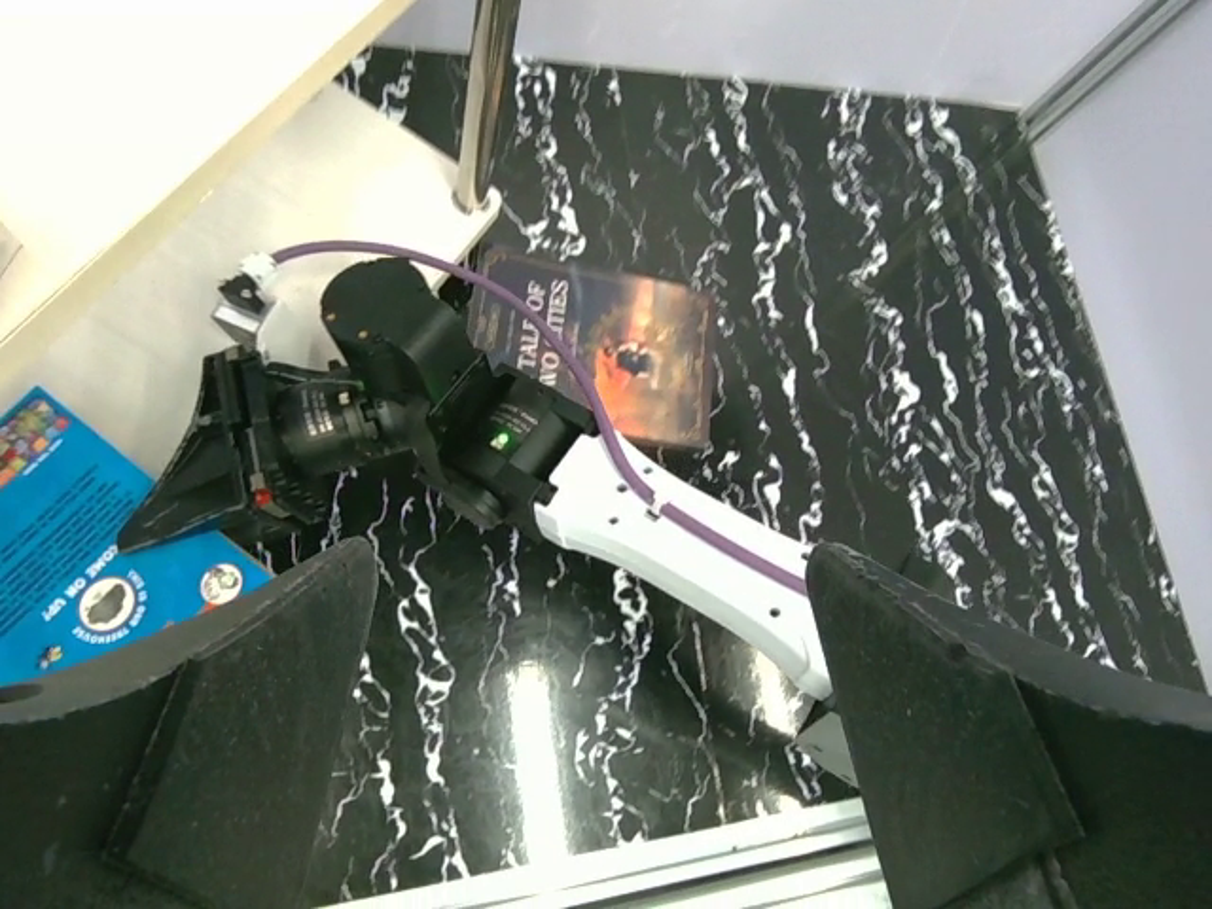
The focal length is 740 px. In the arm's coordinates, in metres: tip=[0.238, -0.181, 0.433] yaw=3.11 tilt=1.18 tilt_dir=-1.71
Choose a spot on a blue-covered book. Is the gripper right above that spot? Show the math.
Blue-covered book: at (78, 601)
Spot straight below the gripper: (453, 653)
Offset right in the picture ≈ -0.212 m
Offset up in the picture ≈ 0.017 m
Picture right, in the arm's axes = (cos(yaw), sin(yaw)) = (cos(3.11), sin(3.11)) = (-1.000, 0.032)
Picture up, in the arm's axes = (-sin(yaw), cos(yaw)) = (-0.032, -1.000)
Move = offset right × picture right + offset up × picture up = -0.212 × (-1.000, 0.032) + 0.017 × (-0.032, -1.000) = (0.211, -0.024) m
New position = tip + move = (0.238, -0.181) + (0.211, -0.024) = (0.449, -0.205) m
Distance to move = √(0.211² + (-0.024)²) = 0.212 m
Lined up (within 0.02 m)? 0.212 ≥ 0.02, so no
